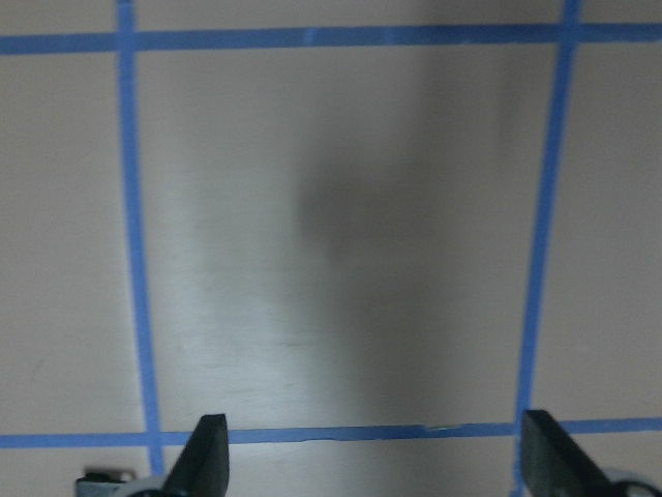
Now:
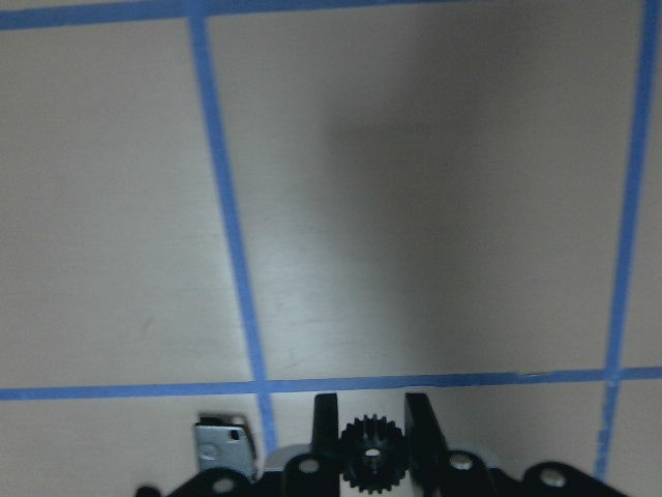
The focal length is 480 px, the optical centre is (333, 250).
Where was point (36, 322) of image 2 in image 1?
out of view
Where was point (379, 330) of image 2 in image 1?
[283, 379]
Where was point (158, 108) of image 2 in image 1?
[72, 141]
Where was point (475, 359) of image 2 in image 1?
[380, 413]
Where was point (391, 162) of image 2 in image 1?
[298, 207]
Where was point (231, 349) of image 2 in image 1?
[126, 395]
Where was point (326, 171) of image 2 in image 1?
[234, 212]
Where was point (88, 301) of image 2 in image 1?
out of view
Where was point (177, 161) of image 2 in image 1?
[85, 193]
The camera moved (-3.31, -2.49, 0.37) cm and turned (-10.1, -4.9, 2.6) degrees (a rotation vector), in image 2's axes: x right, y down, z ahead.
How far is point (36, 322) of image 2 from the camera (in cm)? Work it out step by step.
In image 1: out of view, so can't triangulate
Depth by eye ≈ 32.0 cm
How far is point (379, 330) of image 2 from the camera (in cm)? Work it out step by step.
In image 1: (283, 379)
Lens distortion: small
With the camera's turn undone = (283, 379) rotated by (10.1, 4.9, -2.6) degrees = (329, 292)
Disparity in x = 329 - 379 = -50 px
Pixels from centre = 329 - 333 = -4 px
Depth = (focal length · move right - pixels from centre · move ahead) / disparity = (480 · (-3.31) - (-4) · 0.37) / (-50) = (-1588.8 - (-1.48)) / (-50) = -1587.32 / (-50) = 31.7 cm
